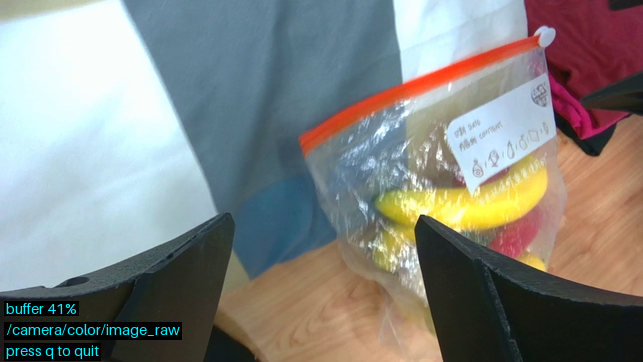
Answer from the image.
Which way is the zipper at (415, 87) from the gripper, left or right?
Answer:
right
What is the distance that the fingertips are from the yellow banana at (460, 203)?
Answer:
about 149 millimetres
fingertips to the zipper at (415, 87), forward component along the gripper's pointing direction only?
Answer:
about 133 millimetres
